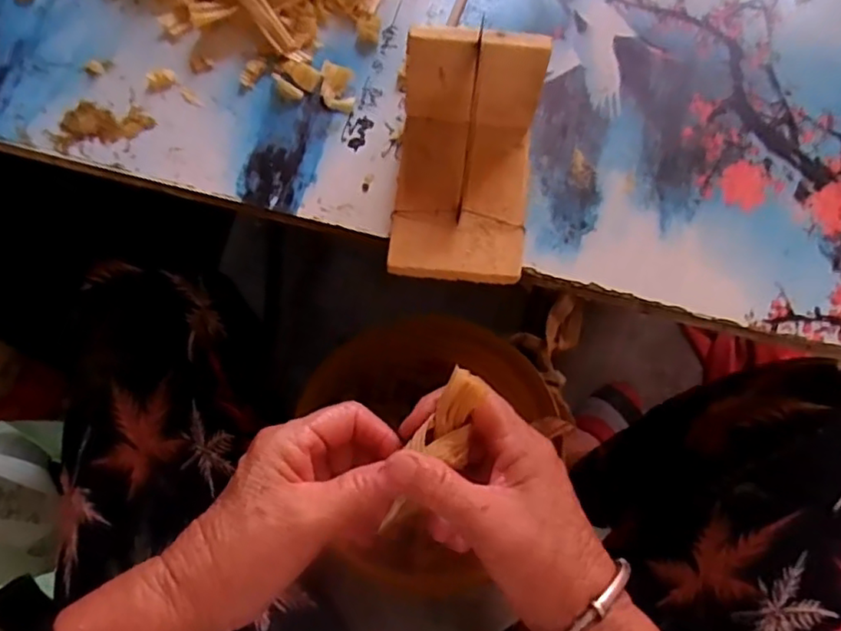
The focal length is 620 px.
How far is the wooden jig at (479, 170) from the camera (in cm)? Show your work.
Edge pixels: (481, 28), (457, 280)
Actual size ≈ 13.6 cm
Size in pixels = √((481 − 457)² + (280 − 28)²) = 253 px
Depth = focal length × actual size / size in pixels = 620 × 13.6 / 253 = 33.3 cm
